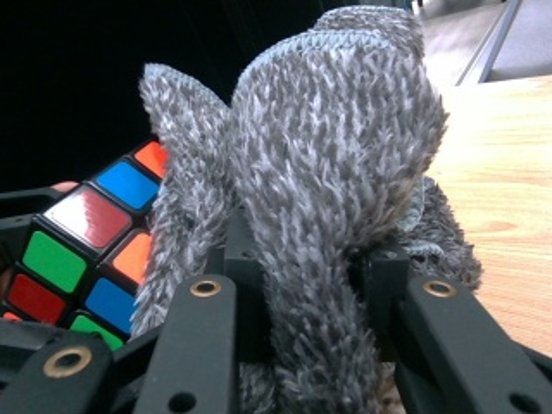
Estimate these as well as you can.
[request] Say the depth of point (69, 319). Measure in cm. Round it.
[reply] The camera is 15 centimetres from point (69, 319).
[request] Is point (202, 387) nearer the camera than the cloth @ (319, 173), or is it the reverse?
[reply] Point (202, 387), it seems.
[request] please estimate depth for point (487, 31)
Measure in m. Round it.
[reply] 2.20 metres or so.
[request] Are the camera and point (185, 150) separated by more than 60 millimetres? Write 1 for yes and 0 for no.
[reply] 1
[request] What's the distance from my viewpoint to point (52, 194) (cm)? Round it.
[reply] Its depth is about 17 centimetres.
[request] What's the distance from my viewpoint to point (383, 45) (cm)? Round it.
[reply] That's 8 centimetres.
